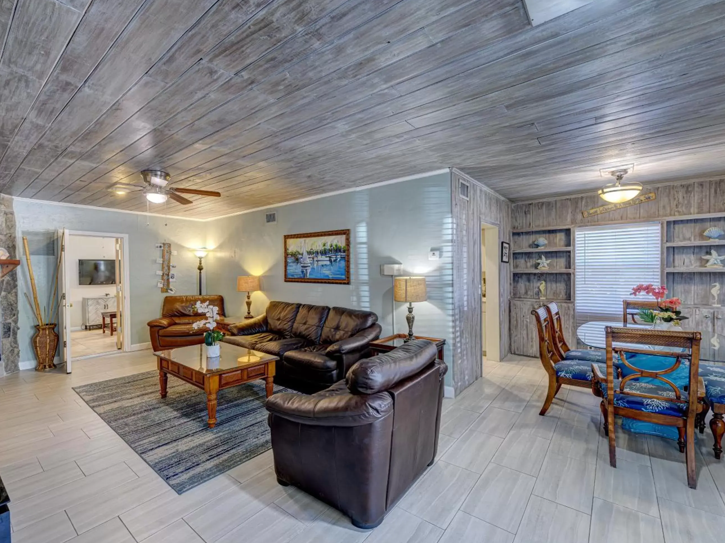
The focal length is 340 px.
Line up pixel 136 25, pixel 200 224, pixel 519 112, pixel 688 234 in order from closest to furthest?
1. pixel 136 25
2. pixel 519 112
3. pixel 688 234
4. pixel 200 224

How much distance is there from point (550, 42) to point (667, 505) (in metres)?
2.72

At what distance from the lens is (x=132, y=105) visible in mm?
2197

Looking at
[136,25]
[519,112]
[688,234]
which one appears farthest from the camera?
[688,234]

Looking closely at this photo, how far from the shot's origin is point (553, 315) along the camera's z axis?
12.5ft

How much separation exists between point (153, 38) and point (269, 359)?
2.88 metres

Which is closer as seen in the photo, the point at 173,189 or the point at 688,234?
the point at 173,189

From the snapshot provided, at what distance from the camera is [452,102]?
7.45 feet

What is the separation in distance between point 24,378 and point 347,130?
215 inches

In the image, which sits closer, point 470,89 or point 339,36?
point 339,36

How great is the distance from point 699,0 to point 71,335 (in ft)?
31.9

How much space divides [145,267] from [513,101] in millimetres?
6562

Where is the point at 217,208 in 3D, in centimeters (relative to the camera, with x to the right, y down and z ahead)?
(-254, -110, 594)

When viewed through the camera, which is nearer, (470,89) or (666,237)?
(470,89)

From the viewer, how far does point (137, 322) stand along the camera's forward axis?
6229mm

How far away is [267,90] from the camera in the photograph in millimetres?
2058

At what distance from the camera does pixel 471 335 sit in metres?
4.37

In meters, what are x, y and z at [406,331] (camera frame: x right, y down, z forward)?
(0.55, 0.76, 4.33)

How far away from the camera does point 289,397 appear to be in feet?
6.93

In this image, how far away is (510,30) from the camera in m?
1.59

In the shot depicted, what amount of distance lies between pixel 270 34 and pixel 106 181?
3.64m

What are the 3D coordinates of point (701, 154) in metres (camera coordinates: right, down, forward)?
(3.28, -1.13, 3.44)

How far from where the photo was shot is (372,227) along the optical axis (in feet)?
14.9
